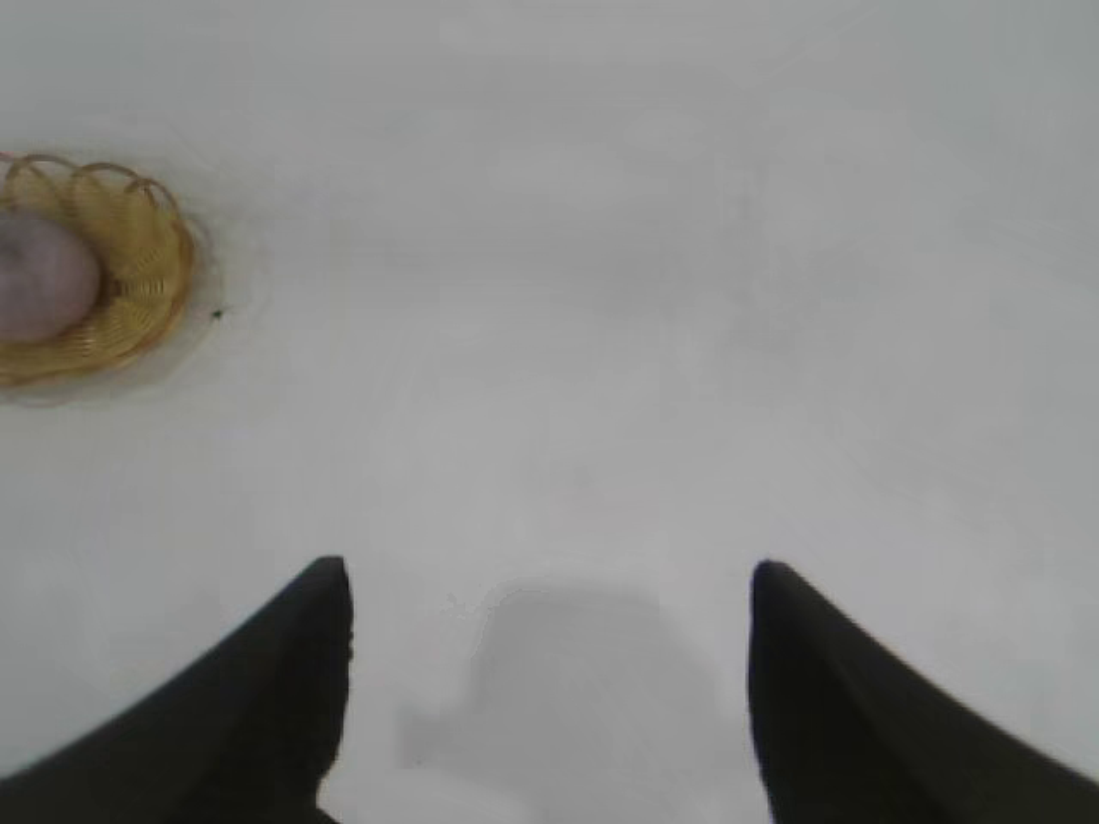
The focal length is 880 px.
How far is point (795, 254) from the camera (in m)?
0.47
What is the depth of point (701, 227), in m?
0.48
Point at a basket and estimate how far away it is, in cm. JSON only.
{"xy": [145, 275], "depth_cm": 45.4}
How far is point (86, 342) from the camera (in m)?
0.45
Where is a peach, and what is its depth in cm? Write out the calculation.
Position in the image: (43, 277)
Opposite edges: (49, 222), (49, 337)
Size in the image = 337 - 222 = 115 px
Real size: about 5.7 cm
Distance = focal length * real size / size in the image = 880 * 5.7 / 115 = 43.6 cm
